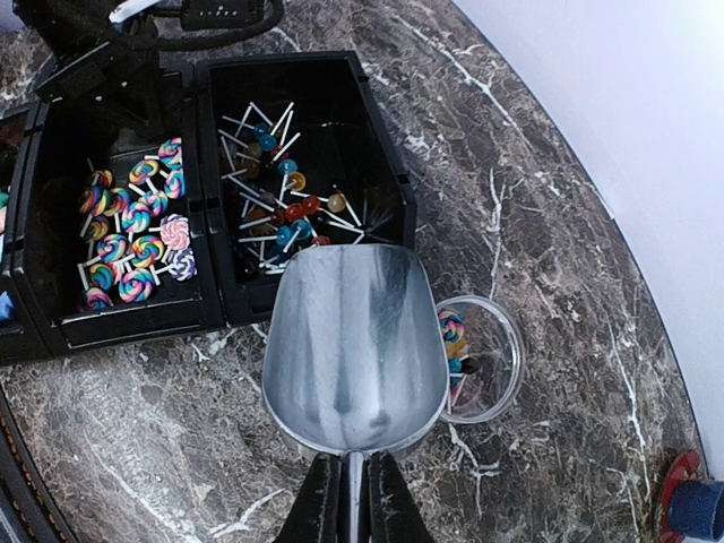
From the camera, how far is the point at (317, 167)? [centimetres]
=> 31.7 centimetres
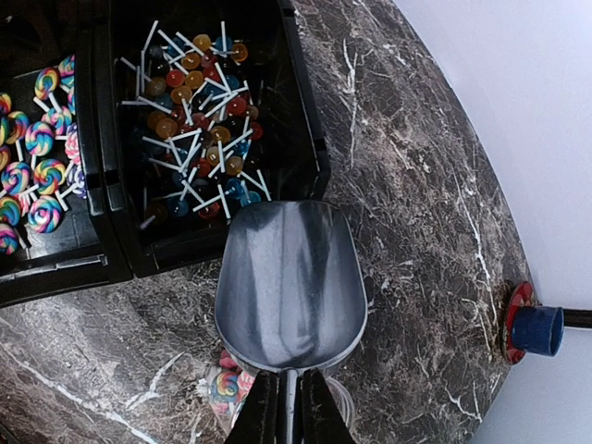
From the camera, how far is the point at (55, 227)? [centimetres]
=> 17.8 centimetres
